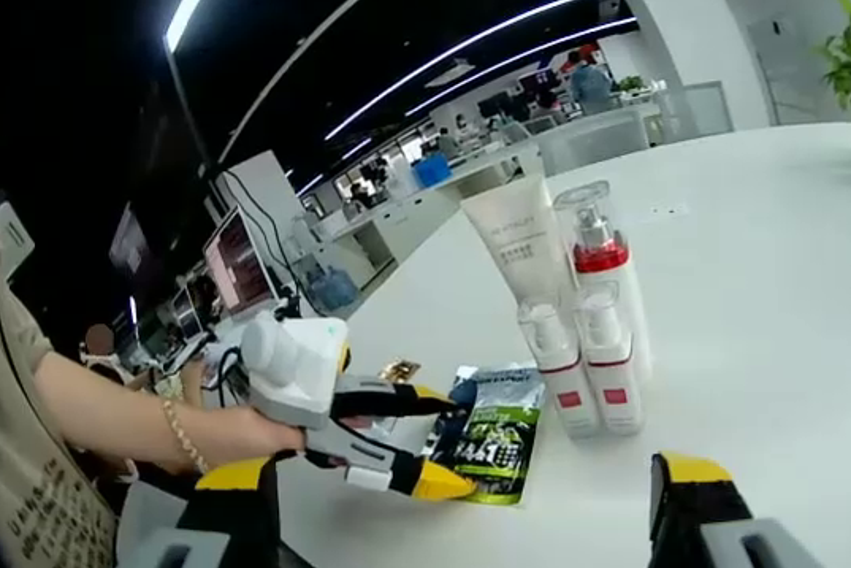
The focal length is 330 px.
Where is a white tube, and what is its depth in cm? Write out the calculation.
Position in the image: (514, 219)
Endpoints: (501, 188), (533, 296)
Span in pixels = √((533 - 501)² + (296 - 188)²) = 113 px
Real span ≈ 7.8 cm
Distance = focal length × real span / span in pixels = 330 × 7.8 / 113 = 22.8 cm
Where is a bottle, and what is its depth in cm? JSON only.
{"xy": [604, 333], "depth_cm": 17.6}
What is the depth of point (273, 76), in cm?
238.8
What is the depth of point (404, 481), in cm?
21.4
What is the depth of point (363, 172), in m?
4.906
